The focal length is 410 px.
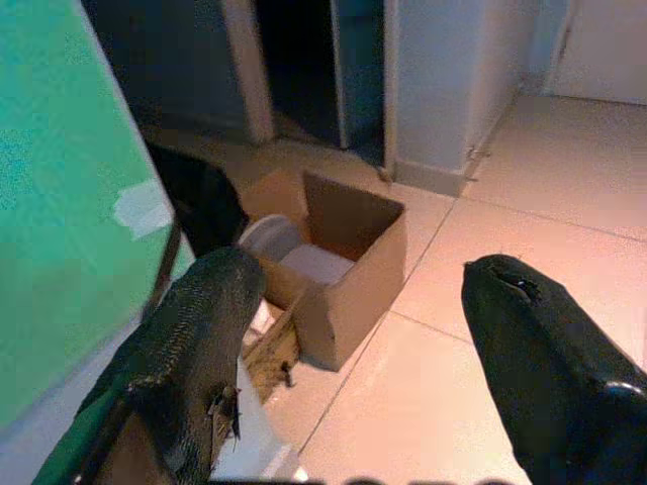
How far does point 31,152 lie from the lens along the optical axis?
0.244 metres

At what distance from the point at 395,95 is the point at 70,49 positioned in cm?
102.6

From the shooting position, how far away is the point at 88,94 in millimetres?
261

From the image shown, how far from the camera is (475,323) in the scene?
3.67 inches

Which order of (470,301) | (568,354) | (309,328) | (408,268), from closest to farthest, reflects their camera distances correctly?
(568,354), (470,301), (309,328), (408,268)

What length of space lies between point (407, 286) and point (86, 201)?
86.2 cm

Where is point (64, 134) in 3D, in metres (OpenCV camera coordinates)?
(-0.164, -0.067, 0.256)

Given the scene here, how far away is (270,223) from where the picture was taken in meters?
0.946

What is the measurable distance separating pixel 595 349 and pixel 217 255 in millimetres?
72

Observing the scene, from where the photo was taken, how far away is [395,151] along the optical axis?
4.185 feet

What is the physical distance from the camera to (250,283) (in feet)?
0.301

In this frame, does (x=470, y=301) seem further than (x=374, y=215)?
No

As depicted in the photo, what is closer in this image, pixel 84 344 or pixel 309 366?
pixel 84 344

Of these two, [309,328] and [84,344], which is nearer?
[84,344]

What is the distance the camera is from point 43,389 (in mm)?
299

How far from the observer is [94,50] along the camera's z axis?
257mm

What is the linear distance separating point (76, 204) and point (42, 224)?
0.078ft

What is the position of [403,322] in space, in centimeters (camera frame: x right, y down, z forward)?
(18.1, 19.1, 97.8)

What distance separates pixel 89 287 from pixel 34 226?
0.211 feet

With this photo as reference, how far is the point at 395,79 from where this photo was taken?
44.74 inches

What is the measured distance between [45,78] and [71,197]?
0.074 metres

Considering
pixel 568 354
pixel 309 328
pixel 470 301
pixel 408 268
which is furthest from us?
pixel 408 268

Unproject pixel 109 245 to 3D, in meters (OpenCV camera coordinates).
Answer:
(-0.163, 0.002, 0.309)
